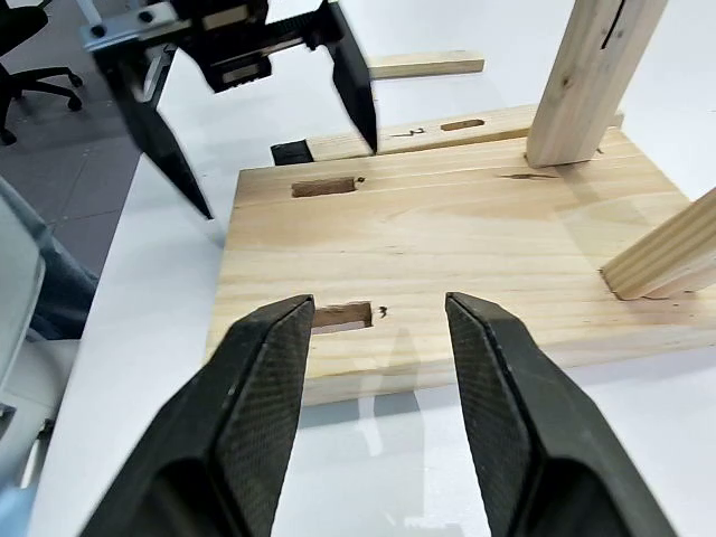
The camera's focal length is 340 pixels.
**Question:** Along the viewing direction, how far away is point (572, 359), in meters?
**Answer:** 0.147m

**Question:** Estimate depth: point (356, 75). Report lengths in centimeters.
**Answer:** 17.6cm

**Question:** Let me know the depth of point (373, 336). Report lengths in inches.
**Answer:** 5.5in

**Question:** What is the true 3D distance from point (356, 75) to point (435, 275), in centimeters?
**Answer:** 11.3cm

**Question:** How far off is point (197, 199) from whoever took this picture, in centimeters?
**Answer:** 16.6cm

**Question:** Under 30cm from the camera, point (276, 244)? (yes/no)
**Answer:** yes

